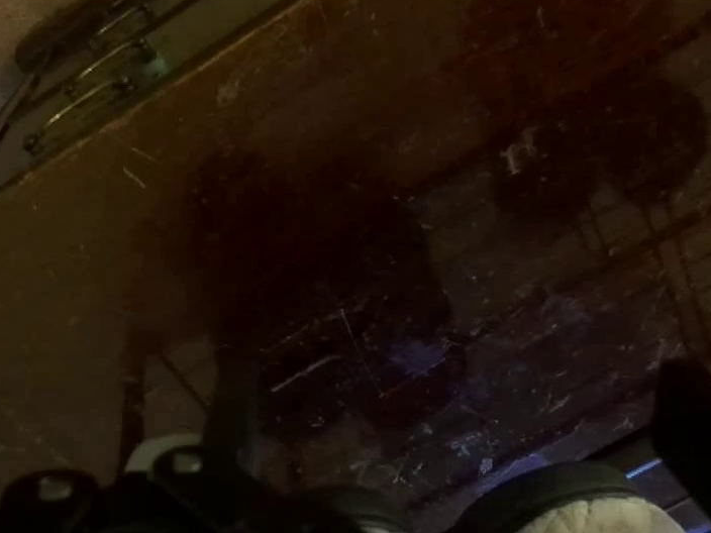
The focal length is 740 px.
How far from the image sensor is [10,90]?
102.4 centimetres

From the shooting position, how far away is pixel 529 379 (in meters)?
0.45

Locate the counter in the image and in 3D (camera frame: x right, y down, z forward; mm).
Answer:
(2, 332), at (-175, 33, 359)

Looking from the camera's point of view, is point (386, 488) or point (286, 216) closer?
point (286, 216)

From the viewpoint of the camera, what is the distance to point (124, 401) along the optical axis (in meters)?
0.39

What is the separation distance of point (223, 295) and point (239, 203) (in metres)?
0.05

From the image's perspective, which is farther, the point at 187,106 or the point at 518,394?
the point at 518,394

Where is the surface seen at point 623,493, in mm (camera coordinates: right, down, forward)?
(88, 75, 246)

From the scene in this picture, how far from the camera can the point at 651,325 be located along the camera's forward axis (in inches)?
17.57

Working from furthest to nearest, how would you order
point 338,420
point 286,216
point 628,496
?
point 338,420 > point 286,216 > point 628,496

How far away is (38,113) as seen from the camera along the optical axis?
0.58 metres

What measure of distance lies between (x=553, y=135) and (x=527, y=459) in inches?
8.65

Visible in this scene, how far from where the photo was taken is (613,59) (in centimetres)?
35.9

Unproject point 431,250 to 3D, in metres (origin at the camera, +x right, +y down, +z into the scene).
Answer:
(0.039, -0.008, 0.388)

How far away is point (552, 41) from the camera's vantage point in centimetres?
34.8

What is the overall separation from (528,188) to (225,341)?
0.17 metres

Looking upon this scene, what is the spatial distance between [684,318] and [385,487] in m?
0.21

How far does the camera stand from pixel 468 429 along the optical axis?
18.00 inches
